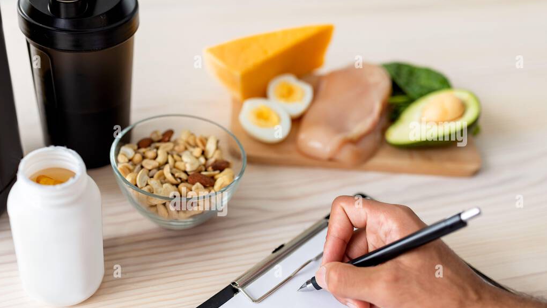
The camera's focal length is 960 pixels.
[request] The avocado half located at <433, 130>: how long? In meters, please. Number only.
[reply] 0.088
[request] The black pen located at <407, 243>: how long? In meters, please. Number only.
[reply] 0.133
[request] The white supplement bottle located at <56, 227>: how long? In meters, please. Number only.
[reply] 0.110
[request] What distance separates the black pen located at <407, 243> from the camera? In meters, please. Number only.
[reply] 0.642
[request] For my lab report, what is the width of the clear glass bowl of nuts located at <178, 168>? In meters, please. Number only.
[reply] 0.105
[request] Width across the black pen located at <407, 243>, please. In meters, please. Number only.
[reply] 0.009
[request] 0.045 m of clearance, enough for the white supplement bottle located at <56, 227>? Return a boolean.
[reply] false
[request] Tell me how far into the scene the clipboard located at <241, 288> sits, measured from the camera. In meters, please. Number only.
[reply] 0.718
